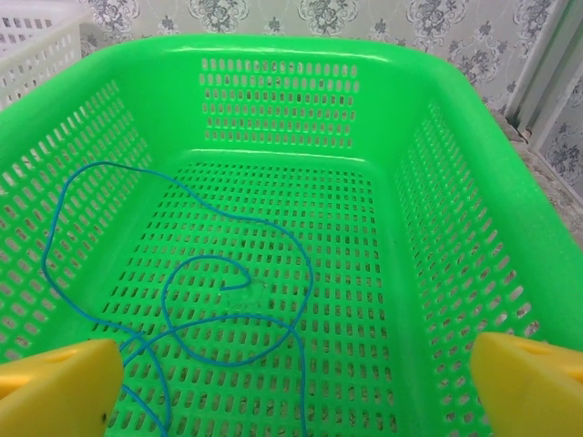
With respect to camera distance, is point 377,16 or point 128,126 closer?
point 128,126

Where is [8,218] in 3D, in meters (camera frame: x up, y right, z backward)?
(0.000, -0.140, -0.174)

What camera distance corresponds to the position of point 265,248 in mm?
245

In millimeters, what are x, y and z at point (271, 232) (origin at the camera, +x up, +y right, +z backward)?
(-10, -16, -257)

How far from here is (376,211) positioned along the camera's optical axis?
27.3 cm

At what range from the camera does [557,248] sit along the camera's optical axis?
124 millimetres

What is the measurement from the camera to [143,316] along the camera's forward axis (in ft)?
0.675

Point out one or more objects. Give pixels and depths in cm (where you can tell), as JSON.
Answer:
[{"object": "green basket", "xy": [455, 182], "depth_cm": 19.4}, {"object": "thin blue cable", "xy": [226, 289]}]

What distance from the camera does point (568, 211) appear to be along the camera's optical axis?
28.5 cm

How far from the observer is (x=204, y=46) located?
286 millimetres

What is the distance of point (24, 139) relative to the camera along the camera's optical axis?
0.605 ft

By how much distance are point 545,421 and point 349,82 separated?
26.5 centimetres

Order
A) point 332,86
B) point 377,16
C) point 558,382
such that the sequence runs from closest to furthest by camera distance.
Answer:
point 558,382 → point 332,86 → point 377,16

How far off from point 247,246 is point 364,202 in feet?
0.328

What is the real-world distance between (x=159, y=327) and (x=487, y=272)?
6.73 inches

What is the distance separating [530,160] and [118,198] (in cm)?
36.5

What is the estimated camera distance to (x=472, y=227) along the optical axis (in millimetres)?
169

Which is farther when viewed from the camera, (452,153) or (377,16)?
(377,16)
